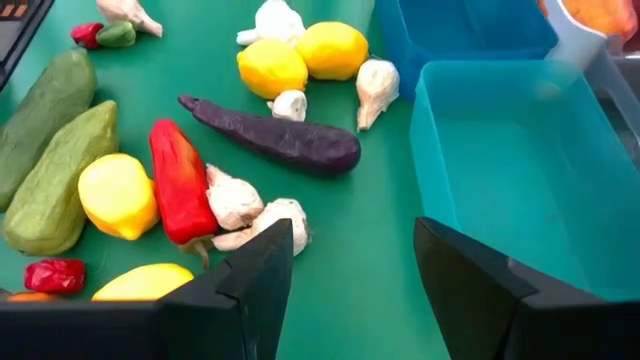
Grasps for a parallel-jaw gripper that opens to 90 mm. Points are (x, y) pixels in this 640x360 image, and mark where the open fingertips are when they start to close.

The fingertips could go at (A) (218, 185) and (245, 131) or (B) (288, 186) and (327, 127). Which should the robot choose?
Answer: B

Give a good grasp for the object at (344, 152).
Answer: [[235, 174], [261, 107]]

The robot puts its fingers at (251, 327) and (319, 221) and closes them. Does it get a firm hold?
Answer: No

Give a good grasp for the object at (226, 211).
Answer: [[165, 258], [242, 172]]

